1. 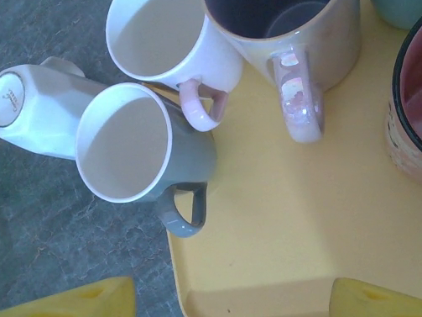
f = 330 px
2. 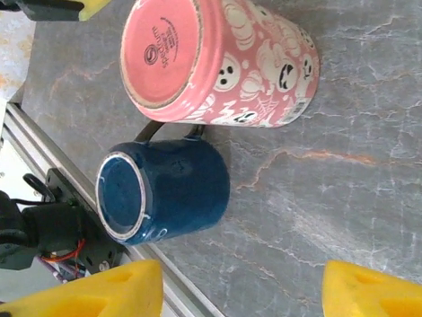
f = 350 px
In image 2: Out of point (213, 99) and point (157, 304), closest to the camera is point (157, 304).
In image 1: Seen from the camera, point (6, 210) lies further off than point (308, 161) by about seventeen centimetres.
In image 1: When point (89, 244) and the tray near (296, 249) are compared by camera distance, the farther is point (89, 244).
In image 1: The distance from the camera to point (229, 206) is twenty-nine centimetres.
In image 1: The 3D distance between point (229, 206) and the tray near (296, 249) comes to seven centimetres.
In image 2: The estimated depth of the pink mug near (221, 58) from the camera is eighteen centimetres.
